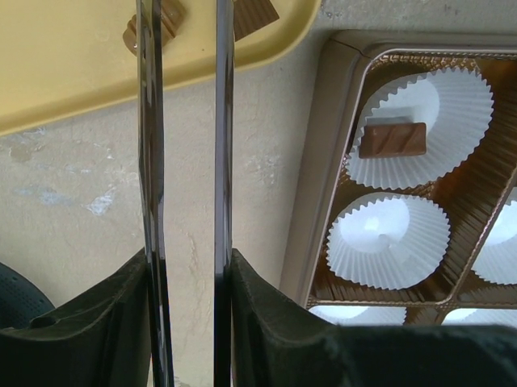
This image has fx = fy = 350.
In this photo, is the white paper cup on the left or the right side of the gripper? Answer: right
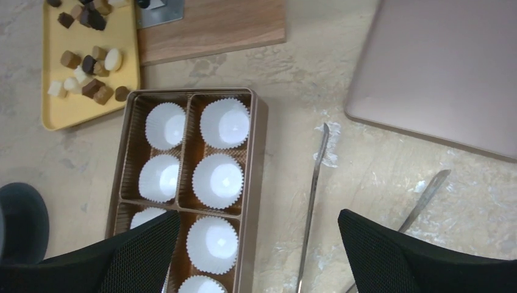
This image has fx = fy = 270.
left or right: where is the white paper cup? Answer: left
